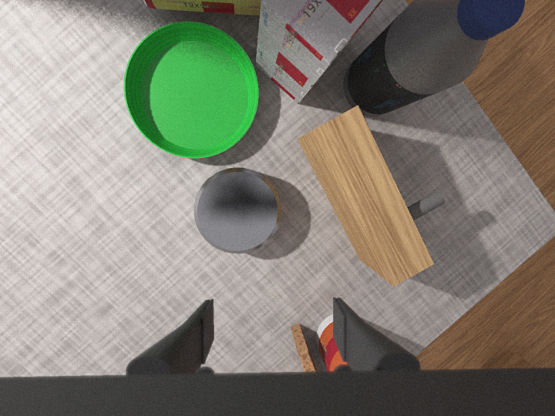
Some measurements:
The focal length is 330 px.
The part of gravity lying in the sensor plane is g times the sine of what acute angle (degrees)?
approximately 9 degrees
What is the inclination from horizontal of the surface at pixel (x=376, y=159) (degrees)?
approximately 0 degrees
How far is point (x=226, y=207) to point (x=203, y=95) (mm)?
approximately 118 mm
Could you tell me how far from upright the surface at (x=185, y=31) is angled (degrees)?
approximately 25 degrees
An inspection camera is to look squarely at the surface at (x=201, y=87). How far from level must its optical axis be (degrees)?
approximately 90 degrees
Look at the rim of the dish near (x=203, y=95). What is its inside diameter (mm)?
approximately 123 mm
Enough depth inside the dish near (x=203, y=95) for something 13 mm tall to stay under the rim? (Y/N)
Y
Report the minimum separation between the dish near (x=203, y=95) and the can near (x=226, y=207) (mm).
approximately 16 mm
